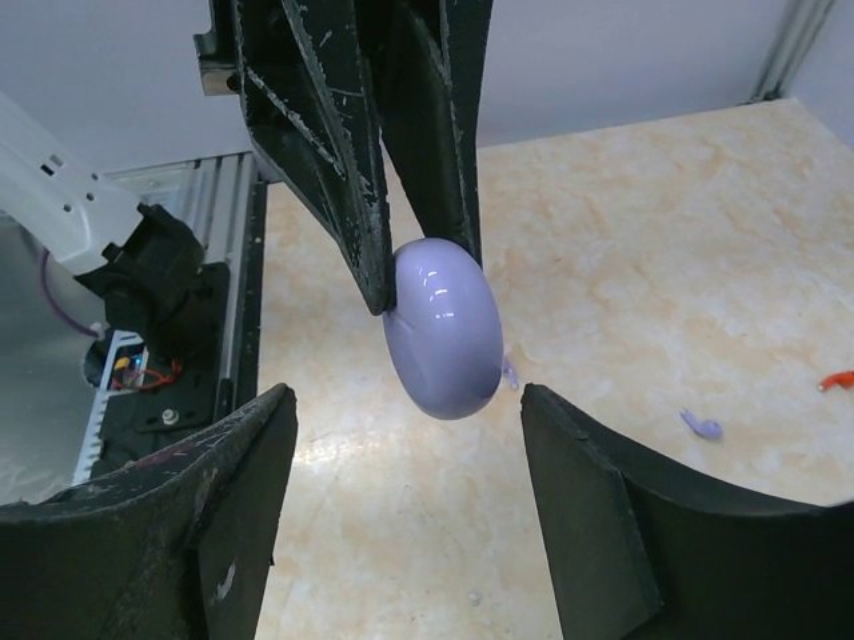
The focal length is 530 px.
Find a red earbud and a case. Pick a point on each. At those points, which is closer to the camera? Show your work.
Red earbud: at (837, 380), depth ~ 43.7 cm
Case: at (443, 330), depth ~ 12.2 cm
Comparison: 12.2 < 43.7
Closer to the camera: case
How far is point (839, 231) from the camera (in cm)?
54.1
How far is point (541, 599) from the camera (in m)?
0.366
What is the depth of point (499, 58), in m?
0.656
